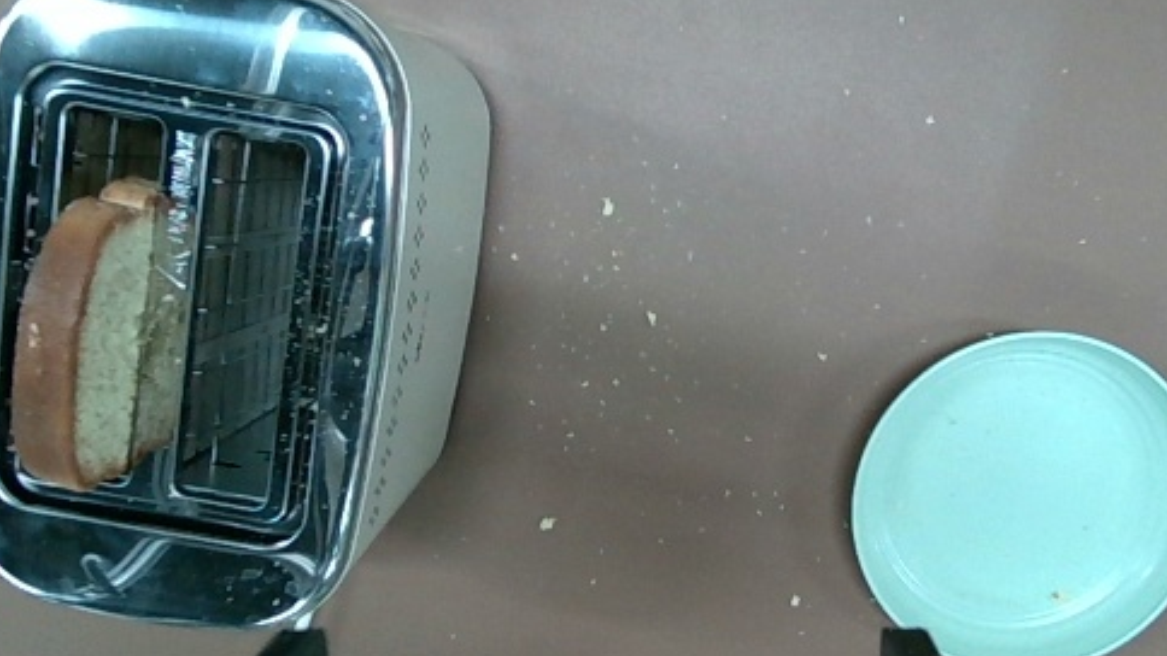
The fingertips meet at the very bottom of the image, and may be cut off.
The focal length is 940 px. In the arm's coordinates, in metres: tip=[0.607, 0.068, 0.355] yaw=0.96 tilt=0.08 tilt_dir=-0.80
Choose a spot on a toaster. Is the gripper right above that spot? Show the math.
Toaster: at (408, 273)
Spot straight below the gripper: (657, 300)
Offset right in the image ≈ -0.093 m
Offset up in the image ≈ 0.039 m
Image right, in the arm's axes = (cos(yaw), sin(yaw)) = (cos(0.96), sin(0.96)) = (0.574, 0.819)
Image up, in the arm's axes = (-sin(yaw), cos(yaw)) = (-0.819, 0.574)
Move = offset right * image right + offset up * image up = -0.093 * (0.574, 0.819) + 0.039 * (-0.819, 0.574) = (-0.085, -0.054) m
Goal = tip + move = (0.607, 0.068) + (-0.085, -0.054) = (0.522, 0.014) m
Length of the move = sqrt((-0.085)^2 + (-0.054)^2) = 0.101 m
Lined up (within 0.02 m)? 0.101 >= 0.02, so no
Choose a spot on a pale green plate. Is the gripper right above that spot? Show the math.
Pale green plate: at (1033, 502)
Spot straight below the gripper: (657, 300)
Offset right in the image ≈ 0.212 m
Offset up in the image ≈ -0.120 m
Image right, in the arm's axes = (cos(yaw), sin(yaw)) = (cos(0.96), sin(0.96)) = (0.574, 0.819)
Image up, in the arm's axes = (-sin(yaw), cos(yaw)) = (-0.819, 0.574)
Move = offset right * image right + offset up * image up = 0.212 * (0.574, 0.819) + (-0.120) * (-0.819, 0.574) = (0.220, 0.105) m
Goal = tip + move = (0.607, 0.068) + (0.220, 0.105) = (0.827, 0.173) m
Length of the move = sqrt(0.220^2 + 0.105^2) = 0.244 m
Lined up (within 0.02 m)? 0.244 >= 0.02, so no
